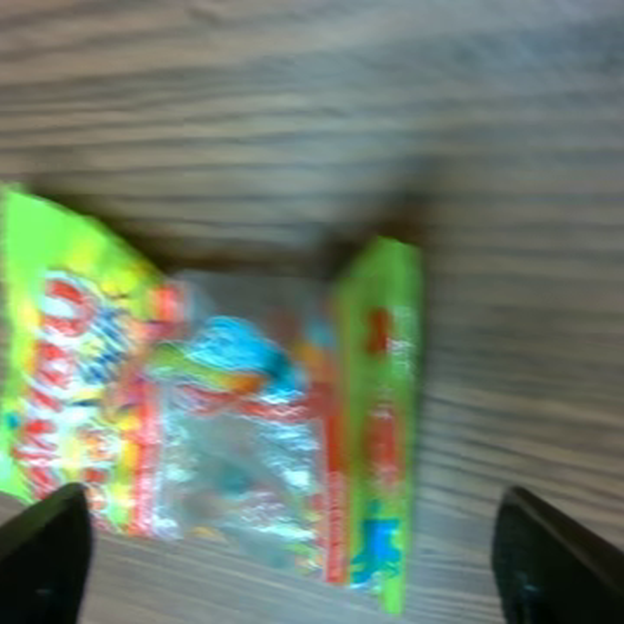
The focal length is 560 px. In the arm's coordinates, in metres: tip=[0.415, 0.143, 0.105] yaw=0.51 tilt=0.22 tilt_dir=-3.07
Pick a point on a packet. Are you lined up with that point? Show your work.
Packet: at (208, 399)
Spot straight below the gripper: (343, 338)
Gap right in the picture ≈ -0.041 m
Gap up in the picture ≈ -0.023 m
Picture right, in the arm's axes = (cos(yaw), sin(yaw)) = (cos(0.51), sin(0.51)) = (0.873, 0.488)
Picture up, in the arm's axes = (-sin(yaw), cos(yaw)) = (-0.488, 0.873)
Move = gap right * picture right + gap up * picture up = -0.041 * (0.873, 0.488) + (-0.023) * (-0.488, 0.873) = (-0.025, -0.040) m
Goal = tip + move = (0.415, 0.143) + (-0.025, -0.040) = (0.390, 0.103) m
Length of the move = sqrt((-0.025)^2 + (-0.040)^2) = 0.047 m
Lined up (within 0.02 m)? 0.047 >= 0.02, so no
